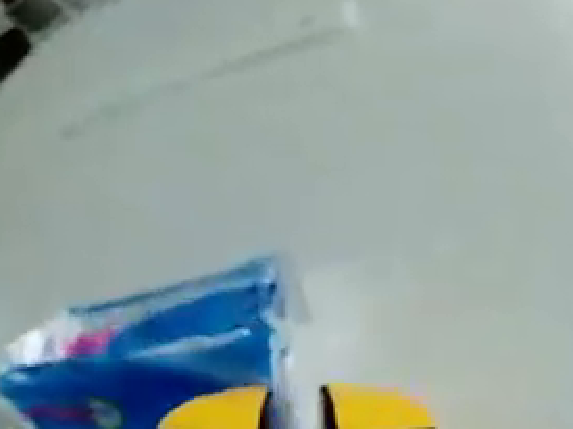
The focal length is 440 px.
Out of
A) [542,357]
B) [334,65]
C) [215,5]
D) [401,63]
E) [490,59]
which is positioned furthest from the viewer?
[215,5]

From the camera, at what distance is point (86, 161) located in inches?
13.04

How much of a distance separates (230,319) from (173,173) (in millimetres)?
143

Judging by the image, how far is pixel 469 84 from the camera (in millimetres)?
213

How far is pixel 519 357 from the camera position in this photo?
12.3 centimetres

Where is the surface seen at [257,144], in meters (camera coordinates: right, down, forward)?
(-0.017, -0.040, 0.250)

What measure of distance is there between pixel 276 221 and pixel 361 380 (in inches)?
3.47

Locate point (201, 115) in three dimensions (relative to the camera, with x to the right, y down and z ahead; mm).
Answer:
(-59, -69, 299)

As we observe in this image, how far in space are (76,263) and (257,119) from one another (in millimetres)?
143

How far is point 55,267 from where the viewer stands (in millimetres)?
254

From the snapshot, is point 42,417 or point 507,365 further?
point 42,417

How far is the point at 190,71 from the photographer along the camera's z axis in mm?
358

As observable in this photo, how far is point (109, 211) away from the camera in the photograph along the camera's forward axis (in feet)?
0.881

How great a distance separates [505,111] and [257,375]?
0.532ft

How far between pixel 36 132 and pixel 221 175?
0.328m

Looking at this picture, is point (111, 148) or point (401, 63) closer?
point (401, 63)

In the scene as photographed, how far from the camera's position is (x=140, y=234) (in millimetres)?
240

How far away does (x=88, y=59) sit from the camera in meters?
0.553

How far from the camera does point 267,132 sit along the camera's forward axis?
0.835ft

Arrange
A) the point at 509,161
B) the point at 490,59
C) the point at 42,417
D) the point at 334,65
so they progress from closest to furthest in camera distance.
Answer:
the point at 42,417, the point at 509,161, the point at 490,59, the point at 334,65

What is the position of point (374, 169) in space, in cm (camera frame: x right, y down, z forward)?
(4.1, -2.1, 20.2)

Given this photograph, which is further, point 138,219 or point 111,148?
point 111,148

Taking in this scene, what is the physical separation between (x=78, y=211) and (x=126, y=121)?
0.320 ft
